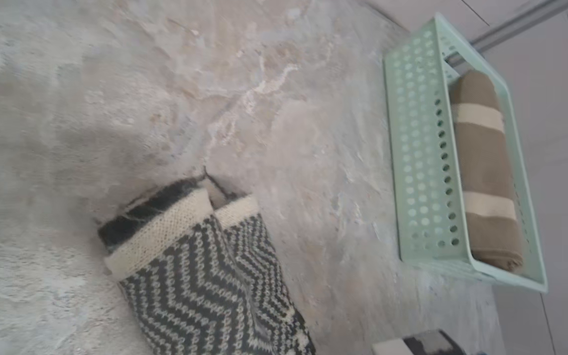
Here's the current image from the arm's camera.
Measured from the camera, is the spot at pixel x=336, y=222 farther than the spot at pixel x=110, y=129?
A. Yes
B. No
A
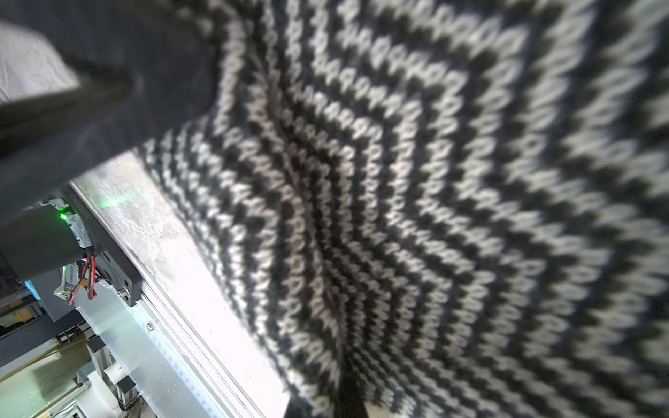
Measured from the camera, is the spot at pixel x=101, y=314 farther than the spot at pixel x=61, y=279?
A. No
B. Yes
B
